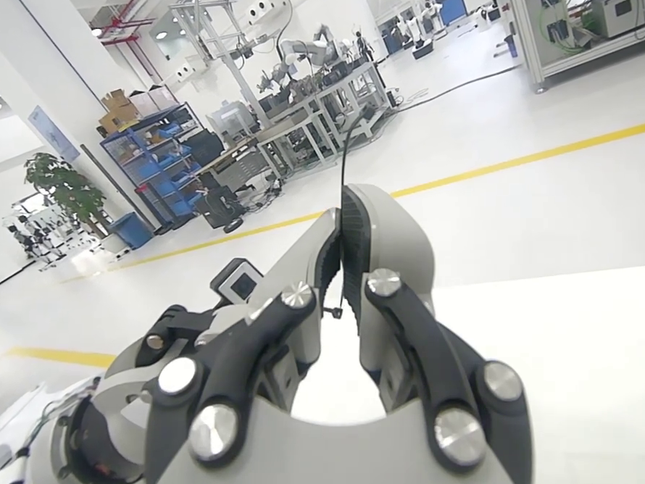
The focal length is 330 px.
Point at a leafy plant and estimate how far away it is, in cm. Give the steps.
Location: (48, 172)
Opposite edges: (60, 206), (83, 176)
Size in the image = sqrt((83 - 60)**2 + (206 - 176)**2) = 38 px
True size ~ 55.3 cm
Depth = focal length * true size / size in the image = 330 * 55.3 / 38 = 480.2 cm
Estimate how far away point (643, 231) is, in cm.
121.5
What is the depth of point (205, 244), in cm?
369.4
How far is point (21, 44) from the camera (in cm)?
381.7
